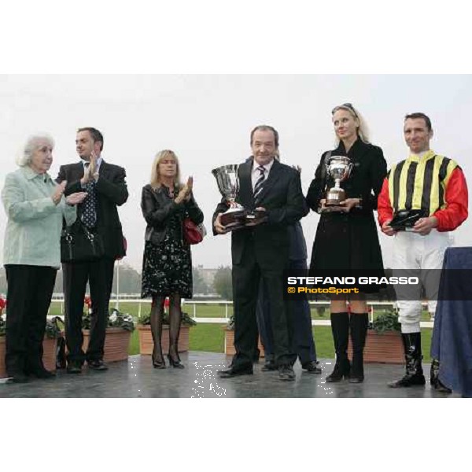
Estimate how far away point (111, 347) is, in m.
5.211
